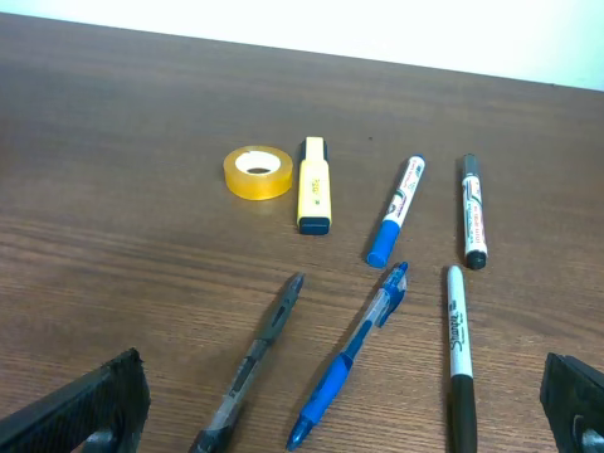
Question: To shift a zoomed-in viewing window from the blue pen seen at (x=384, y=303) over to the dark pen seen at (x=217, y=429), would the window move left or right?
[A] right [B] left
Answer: [B] left

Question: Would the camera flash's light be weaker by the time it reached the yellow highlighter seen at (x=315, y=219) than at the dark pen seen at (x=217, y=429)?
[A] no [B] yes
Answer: [B] yes

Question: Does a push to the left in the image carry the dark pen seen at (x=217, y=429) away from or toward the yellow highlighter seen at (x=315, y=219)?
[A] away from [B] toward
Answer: [A] away from

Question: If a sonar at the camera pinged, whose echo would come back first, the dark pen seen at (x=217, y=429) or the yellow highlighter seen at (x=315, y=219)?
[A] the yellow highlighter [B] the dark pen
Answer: [B] the dark pen

